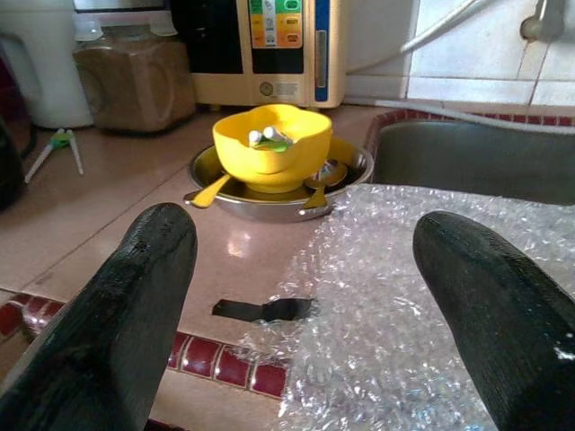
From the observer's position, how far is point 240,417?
7.67 inches

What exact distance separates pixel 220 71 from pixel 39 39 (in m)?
0.221

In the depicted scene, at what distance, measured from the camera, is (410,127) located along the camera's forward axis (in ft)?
1.794

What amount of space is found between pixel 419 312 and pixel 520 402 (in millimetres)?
126

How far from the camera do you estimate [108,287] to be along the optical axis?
0.065m

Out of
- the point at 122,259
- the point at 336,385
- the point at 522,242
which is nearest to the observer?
the point at 122,259

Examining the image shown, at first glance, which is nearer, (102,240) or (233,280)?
(233,280)

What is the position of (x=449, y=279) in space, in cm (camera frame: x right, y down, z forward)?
(3.9, 1.6, 8.7)

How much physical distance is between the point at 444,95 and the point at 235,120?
1.354 ft

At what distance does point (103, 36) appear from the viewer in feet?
1.370

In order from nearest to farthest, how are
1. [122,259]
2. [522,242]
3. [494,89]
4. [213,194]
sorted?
[122,259], [522,242], [213,194], [494,89]

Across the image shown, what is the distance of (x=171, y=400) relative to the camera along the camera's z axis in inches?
8.44

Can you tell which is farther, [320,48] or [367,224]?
[320,48]

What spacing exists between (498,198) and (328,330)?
0.163 metres

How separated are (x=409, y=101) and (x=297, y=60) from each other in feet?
0.756

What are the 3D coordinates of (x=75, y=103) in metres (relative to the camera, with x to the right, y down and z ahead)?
(-0.288, -0.151, 0.487)

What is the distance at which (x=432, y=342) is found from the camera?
6.76 inches

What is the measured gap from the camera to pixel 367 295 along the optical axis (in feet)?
0.652

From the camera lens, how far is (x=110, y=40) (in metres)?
0.418

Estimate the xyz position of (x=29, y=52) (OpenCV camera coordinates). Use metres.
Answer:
(-0.326, -0.205, 0.454)

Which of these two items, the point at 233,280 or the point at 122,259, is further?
the point at 233,280

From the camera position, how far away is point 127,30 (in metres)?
0.418

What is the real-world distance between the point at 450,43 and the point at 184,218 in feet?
2.004
